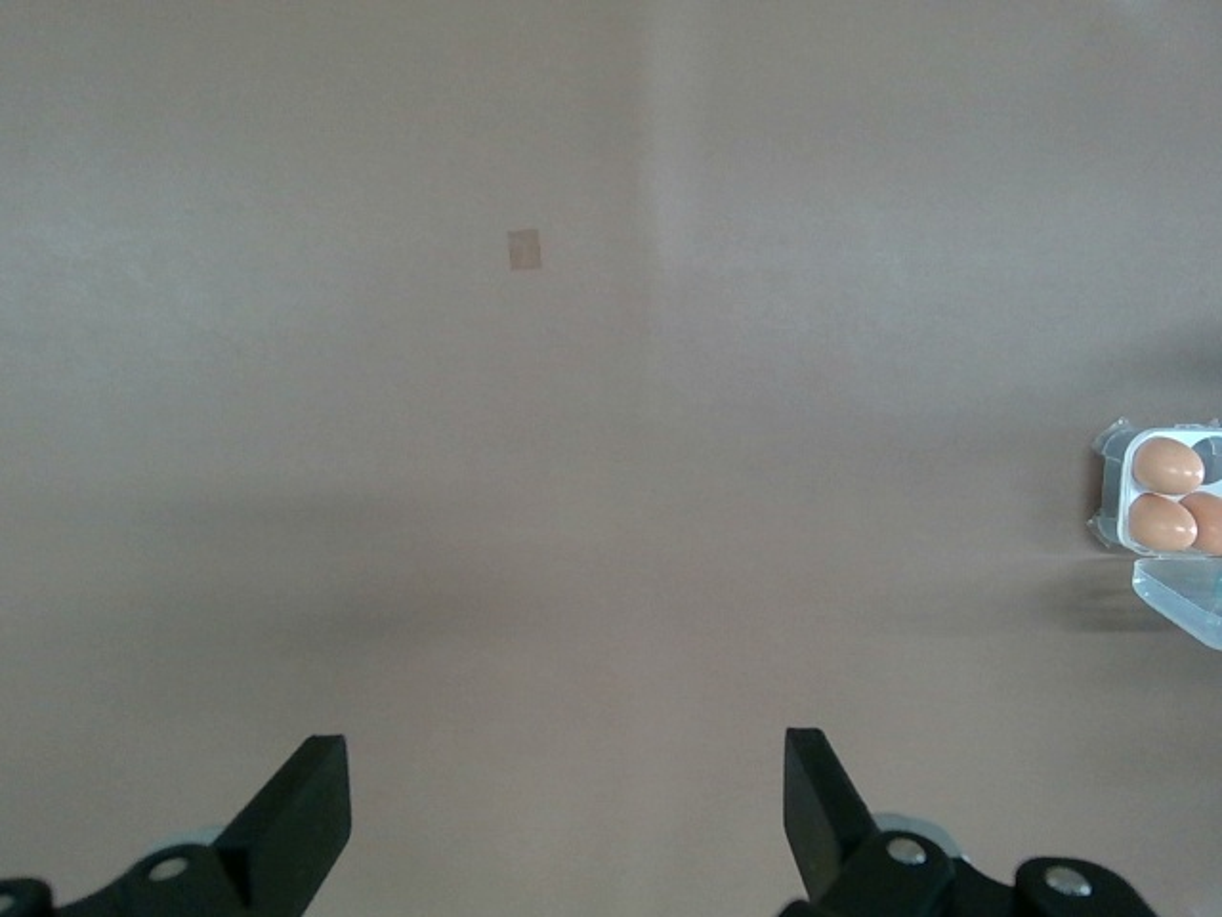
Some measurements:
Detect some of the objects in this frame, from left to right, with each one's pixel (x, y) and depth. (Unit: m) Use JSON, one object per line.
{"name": "brown egg", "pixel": [1159, 524], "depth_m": 0.571}
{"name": "brown egg", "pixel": [1161, 465], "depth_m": 0.564}
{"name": "clear plastic egg carton", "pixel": [1161, 491], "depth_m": 0.572}

